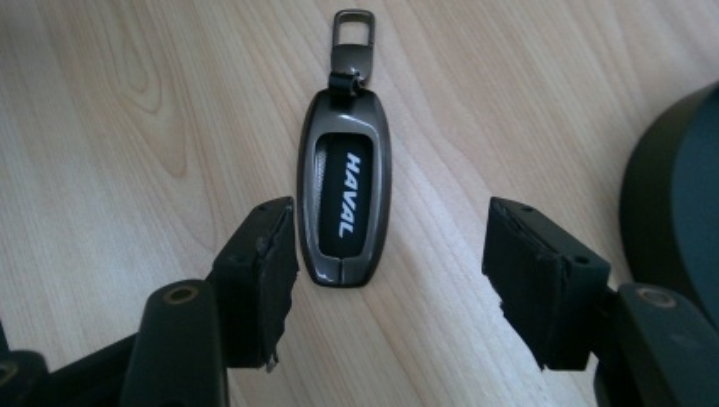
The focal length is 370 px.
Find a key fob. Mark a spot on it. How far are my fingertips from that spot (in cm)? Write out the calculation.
Where the fingertips would meet: pixel (388, 224), depth ≈ 11.2 cm
Key fob: pixel (345, 150), depth ≈ 16.3 cm
Forward = object depth - fingertip depth = 16.3 - 11.2 = 5.1 cm
Right of the fingertips ≈ -1.5 cm
Down from the fingertips ≈ -3.0 cm
Straight-line distance = √(forward² + right² + down²) = √(5.1² + (-1.5)² + (-3.0)²) = 6.1 cm
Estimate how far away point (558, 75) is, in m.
0.18
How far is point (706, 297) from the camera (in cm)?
13.7
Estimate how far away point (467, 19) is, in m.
0.19
